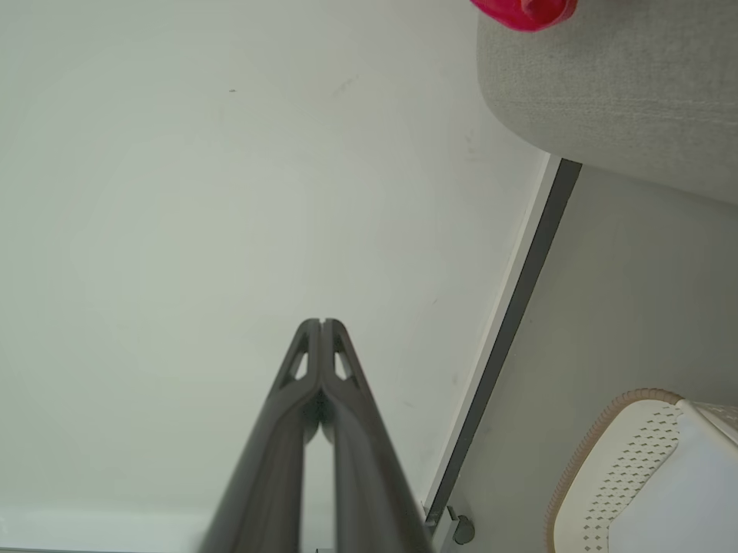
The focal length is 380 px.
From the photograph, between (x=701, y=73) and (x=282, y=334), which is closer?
(x=701, y=73)

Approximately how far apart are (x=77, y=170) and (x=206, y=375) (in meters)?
0.450

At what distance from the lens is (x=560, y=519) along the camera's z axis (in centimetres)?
47.3

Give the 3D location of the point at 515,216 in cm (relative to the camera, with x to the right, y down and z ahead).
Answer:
(26.5, -10.9, 72.9)

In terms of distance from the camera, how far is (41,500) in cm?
82.0

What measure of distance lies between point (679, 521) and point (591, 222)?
45.0cm

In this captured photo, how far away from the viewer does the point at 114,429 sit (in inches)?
30.26

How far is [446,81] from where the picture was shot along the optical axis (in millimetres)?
611

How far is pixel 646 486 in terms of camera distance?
46.5 cm

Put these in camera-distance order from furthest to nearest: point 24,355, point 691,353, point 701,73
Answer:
point 24,355 > point 691,353 > point 701,73

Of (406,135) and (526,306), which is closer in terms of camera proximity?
(406,135)

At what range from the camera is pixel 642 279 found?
57.3cm

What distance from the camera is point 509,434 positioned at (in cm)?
82.4

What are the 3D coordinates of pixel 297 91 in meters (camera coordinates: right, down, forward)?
(-0.110, -0.280, 0.575)

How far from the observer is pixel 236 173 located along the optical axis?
0.605 meters

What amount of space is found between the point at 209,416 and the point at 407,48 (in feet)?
2.671

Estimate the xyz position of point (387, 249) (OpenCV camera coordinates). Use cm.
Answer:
(3.0, -5.1, 70.8)

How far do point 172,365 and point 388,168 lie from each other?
581 millimetres

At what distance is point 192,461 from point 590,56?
1022 mm

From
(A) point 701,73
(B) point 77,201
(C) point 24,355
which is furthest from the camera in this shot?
(C) point 24,355

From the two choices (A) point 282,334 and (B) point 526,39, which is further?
(A) point 282,334

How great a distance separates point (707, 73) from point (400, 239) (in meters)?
0.540

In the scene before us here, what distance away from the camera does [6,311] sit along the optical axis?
2.010ft
